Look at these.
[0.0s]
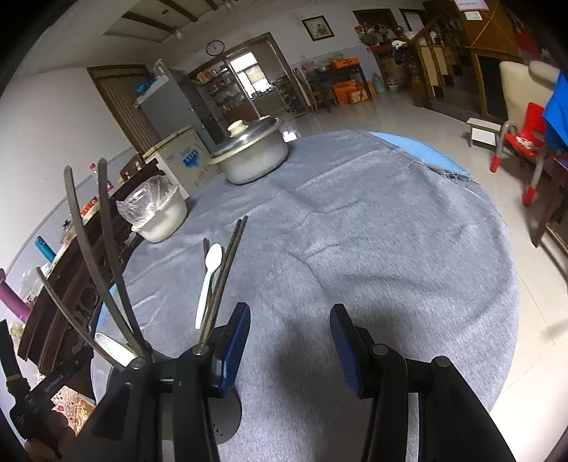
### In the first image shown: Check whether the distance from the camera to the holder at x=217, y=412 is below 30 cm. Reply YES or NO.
YES

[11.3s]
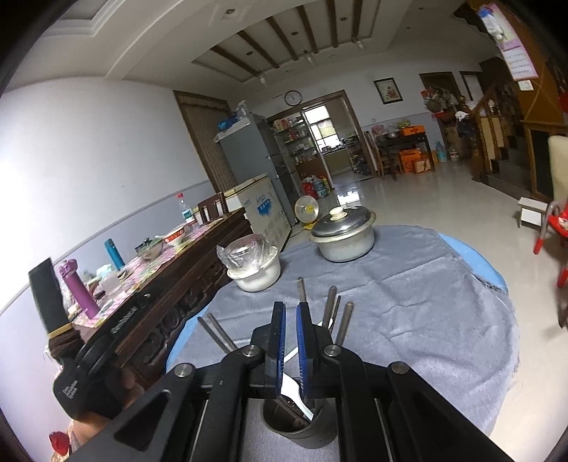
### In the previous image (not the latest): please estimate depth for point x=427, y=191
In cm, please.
23.8 cm, roughly.

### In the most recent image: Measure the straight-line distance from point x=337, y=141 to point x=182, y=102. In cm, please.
Somewhere around 337.7 cm.

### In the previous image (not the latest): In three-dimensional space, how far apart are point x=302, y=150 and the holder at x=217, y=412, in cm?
55.1 cm

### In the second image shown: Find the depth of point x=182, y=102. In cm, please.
About 221.4 cm from the camera.

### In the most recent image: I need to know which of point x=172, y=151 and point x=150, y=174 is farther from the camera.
Point x=172, y=151, I'd say.

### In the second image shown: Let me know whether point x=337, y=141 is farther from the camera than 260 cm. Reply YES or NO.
YES

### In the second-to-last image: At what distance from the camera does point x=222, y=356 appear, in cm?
About 7.3 cm.

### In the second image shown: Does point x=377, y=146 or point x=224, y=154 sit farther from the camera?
It would be point x=377, y=146.

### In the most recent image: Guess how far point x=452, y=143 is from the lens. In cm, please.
It's 316.2 cm away.

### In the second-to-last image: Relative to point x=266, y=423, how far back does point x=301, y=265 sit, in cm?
Point x=301, y=265 is farther by 10.9 cm.

